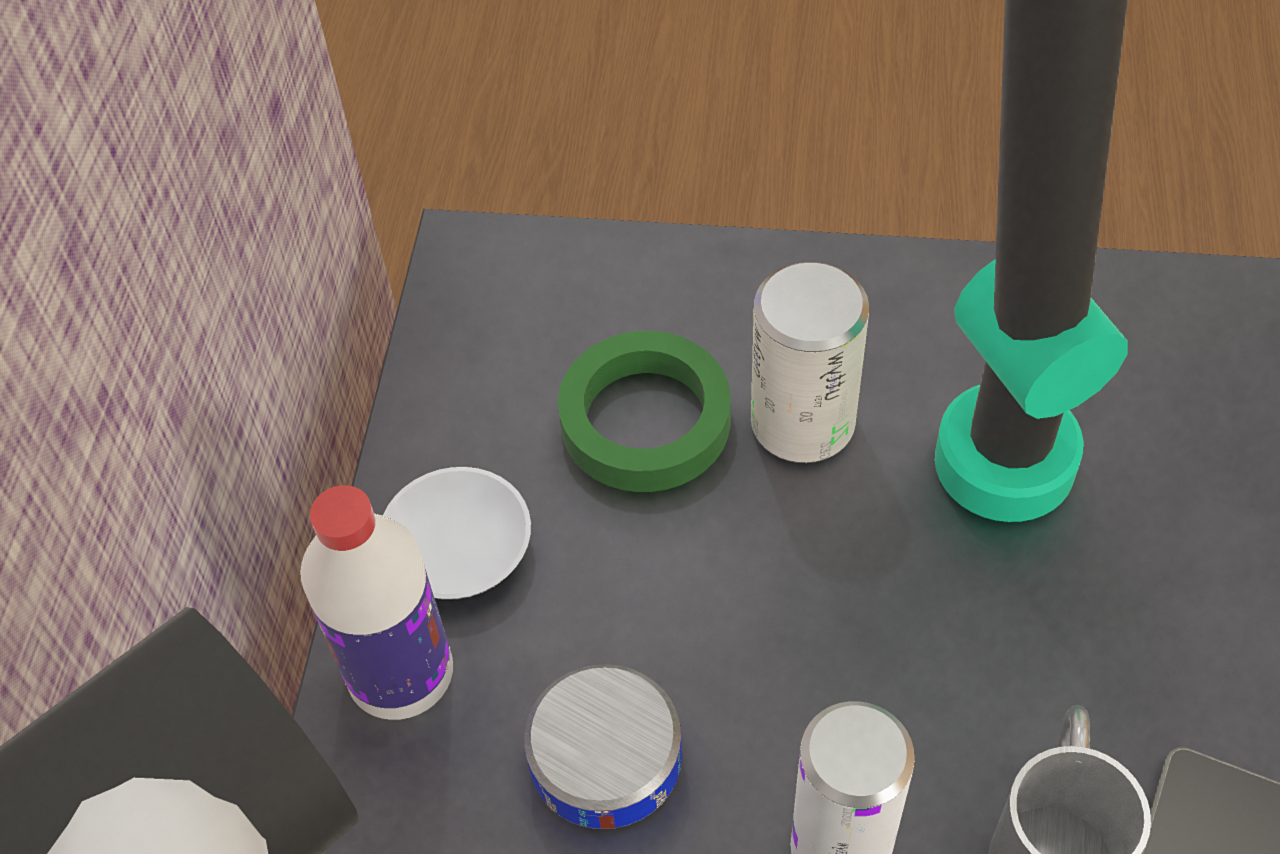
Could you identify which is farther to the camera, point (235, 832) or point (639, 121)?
point (639, 121)

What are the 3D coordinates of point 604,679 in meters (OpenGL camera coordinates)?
(-0.020, -0.139, -0.872)

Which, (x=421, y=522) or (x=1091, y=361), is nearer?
(x=1091, y=361)

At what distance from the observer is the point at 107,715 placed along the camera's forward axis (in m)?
0.460

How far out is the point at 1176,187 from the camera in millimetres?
2144

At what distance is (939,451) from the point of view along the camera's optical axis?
96.3cm

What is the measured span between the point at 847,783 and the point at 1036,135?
306mm

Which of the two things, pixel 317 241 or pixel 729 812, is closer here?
pixel 729 812

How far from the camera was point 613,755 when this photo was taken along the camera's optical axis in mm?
847

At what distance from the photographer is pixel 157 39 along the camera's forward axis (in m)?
0.765

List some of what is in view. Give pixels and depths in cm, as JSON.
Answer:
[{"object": "bottle", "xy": [375, 606], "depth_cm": 80.1}]

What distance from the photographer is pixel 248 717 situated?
0.461 m

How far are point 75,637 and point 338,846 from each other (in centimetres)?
21.3

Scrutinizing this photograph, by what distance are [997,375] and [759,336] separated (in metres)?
0.136

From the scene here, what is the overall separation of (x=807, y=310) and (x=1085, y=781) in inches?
11.66

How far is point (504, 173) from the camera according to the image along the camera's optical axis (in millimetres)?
2212

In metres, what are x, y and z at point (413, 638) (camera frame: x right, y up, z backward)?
(-0.120, -0.112, -0.841)

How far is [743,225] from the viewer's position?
2.138 meters
